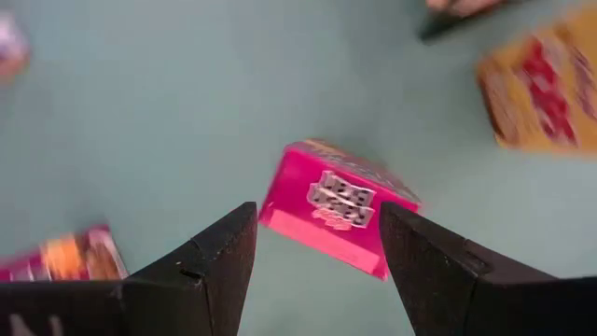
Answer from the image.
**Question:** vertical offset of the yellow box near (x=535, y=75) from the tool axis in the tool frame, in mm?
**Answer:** up by 46 mm

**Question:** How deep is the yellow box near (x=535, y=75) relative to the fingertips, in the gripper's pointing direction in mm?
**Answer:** 82 mm

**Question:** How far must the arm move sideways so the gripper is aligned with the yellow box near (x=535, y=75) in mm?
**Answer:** right by 124 mm

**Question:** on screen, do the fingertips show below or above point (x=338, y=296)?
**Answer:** above

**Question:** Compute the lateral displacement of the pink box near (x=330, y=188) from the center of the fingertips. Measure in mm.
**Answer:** right by 5 mm

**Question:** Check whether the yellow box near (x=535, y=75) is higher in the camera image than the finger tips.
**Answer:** yes

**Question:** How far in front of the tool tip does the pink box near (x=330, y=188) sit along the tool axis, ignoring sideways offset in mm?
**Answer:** 35 mm

